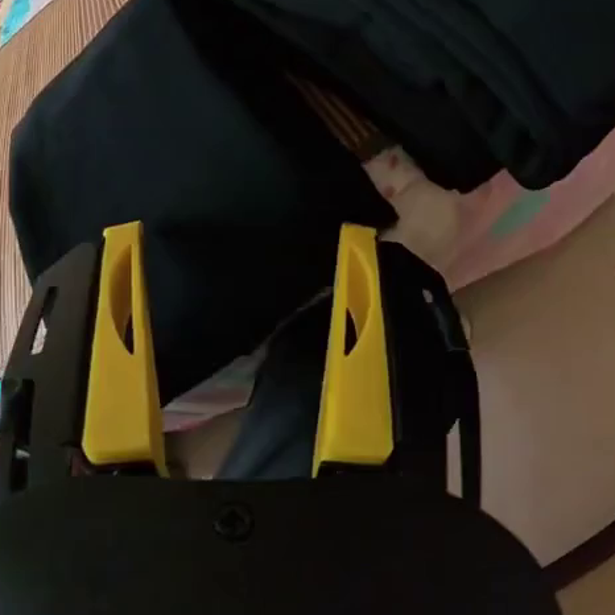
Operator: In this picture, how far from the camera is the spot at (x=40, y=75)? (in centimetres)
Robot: 38.2 cm
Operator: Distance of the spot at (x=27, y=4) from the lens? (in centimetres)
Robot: 50.9 cm
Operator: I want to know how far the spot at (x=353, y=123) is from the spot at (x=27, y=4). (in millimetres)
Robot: 955 mm
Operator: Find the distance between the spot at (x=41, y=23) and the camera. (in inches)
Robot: 17.4 in
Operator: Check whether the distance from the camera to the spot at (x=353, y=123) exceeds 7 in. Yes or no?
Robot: Yes
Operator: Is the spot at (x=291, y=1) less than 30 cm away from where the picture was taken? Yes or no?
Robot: Yes
